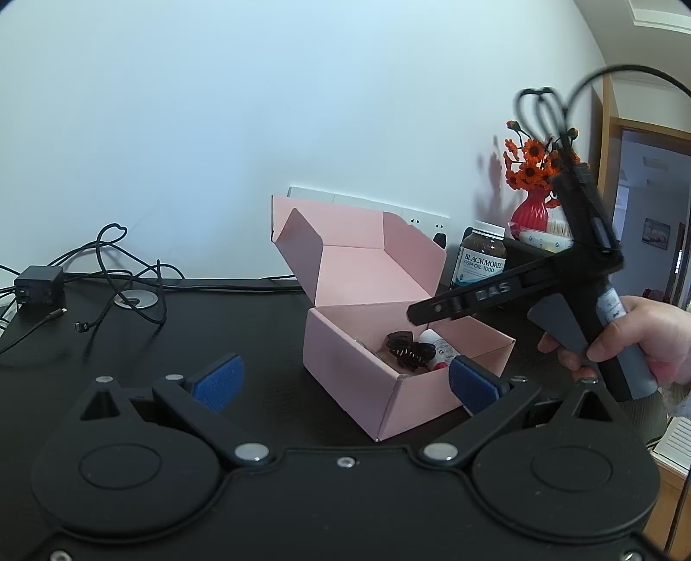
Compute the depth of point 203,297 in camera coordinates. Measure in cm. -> about 40.0 centimeters
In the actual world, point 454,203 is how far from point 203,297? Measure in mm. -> about 624 millimeters
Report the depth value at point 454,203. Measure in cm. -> about 76.1 centimeters
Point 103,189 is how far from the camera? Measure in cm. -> about 35.6 centimeters
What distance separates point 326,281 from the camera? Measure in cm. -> about 33.4 centimeters
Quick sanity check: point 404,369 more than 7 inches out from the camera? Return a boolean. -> true
